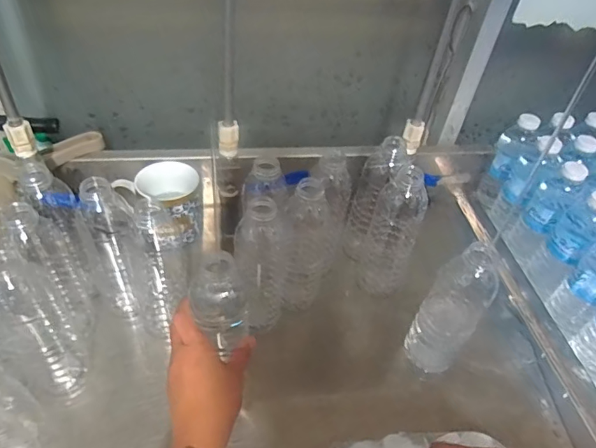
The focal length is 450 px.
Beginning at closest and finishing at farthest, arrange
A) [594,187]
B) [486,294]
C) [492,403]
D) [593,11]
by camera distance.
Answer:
1. [486,294]
2. [492,403]
3. [594,187]
4. [593,11]

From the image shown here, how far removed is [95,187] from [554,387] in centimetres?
59.6

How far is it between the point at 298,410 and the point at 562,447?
301mm

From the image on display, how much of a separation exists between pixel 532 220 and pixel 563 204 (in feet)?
0.155

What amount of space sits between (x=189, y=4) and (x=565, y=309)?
0.756m

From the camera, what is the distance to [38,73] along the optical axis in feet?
2.127

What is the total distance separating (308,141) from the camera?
0.792m

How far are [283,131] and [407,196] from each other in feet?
0.999

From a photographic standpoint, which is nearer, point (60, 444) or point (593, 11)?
point (60, 444)

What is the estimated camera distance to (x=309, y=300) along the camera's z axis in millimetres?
635

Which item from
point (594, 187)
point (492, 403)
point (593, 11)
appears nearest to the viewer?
point (492, 403)

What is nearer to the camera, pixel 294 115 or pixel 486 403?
pixel 486 403

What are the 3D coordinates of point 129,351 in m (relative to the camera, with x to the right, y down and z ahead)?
(-0.232, 0.174, 0.620)

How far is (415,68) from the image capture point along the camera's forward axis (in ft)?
2.384

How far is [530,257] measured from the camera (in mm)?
704

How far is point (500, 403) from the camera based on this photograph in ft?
1.849

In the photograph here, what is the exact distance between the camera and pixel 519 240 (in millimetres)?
724

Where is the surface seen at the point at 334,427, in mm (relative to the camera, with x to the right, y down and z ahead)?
(41, 231, 525)

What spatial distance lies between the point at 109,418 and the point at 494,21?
72.6cm

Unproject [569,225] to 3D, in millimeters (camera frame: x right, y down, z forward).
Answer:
(397, 2, 675)

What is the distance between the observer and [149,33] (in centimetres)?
75.5

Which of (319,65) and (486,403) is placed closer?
(486,403)

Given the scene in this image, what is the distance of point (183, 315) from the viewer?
0.445 metres
